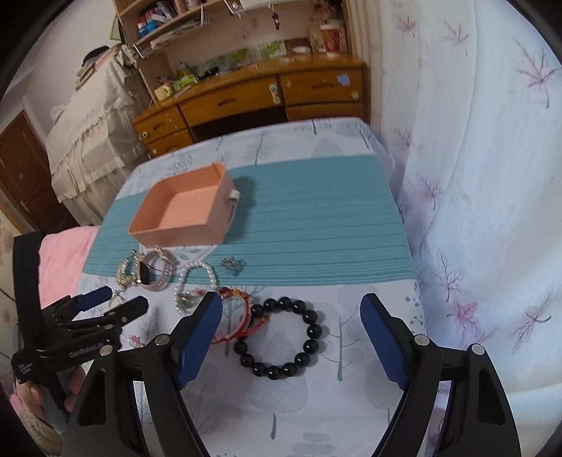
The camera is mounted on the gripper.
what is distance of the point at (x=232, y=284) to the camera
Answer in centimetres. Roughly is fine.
Maybe 26 cm.
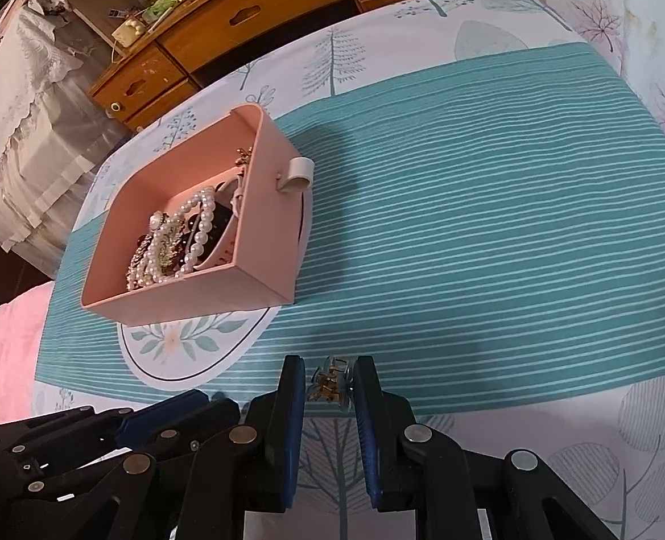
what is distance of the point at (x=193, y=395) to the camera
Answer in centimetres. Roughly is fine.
Maybe 17 cm.
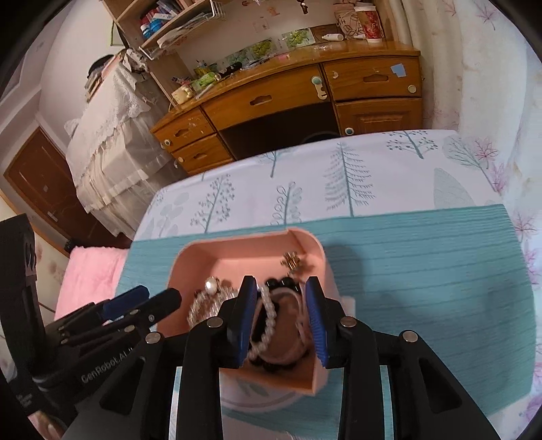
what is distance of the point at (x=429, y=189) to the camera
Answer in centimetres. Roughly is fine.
Maybe 20 cm.
